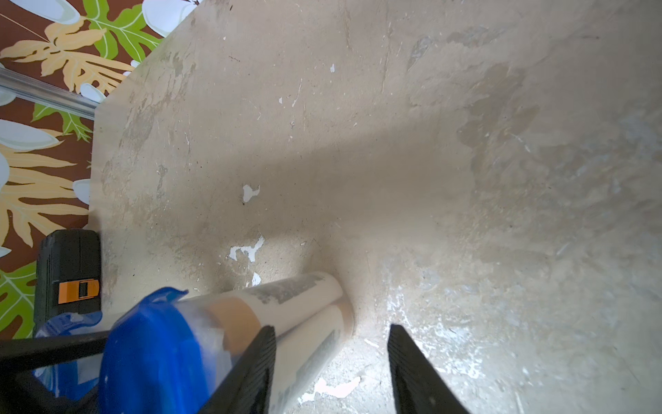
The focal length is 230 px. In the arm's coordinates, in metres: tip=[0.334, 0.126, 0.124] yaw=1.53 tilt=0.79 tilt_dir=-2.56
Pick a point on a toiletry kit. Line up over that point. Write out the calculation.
Toiletry kit: at (286, 297)
Spot straight below the gripper: (400, 292)
Offset right in the picture: about -0.055 m
Offset up in the picture: about 0.003 m
Picture right, in the arm's axes = (cos(yaw), sin(yaw)) = (cos(1.53), sin(1.53)) = (0.041, 0.999)
Picture up, in the arm's axes = (-sin(yaw), cos(yaw)) = (-0.999, 0.041)
Move = offset right * picture right + offset up * picture up = -0.055 * (0.041, 0.999) + 0.003 * (-0.999, 0.041) = (-0.005, -0.055) m
Goal = tip + move = (0.334, 0.126) + (-0.005, -0.055) = (0.329, 0.071) m
Distance to move = sqrt((-0.005)^2 + (-0.055)^2) = 0.055 m
Already lined up (within 0.02 m)? 0.055 >= 0.02, so no
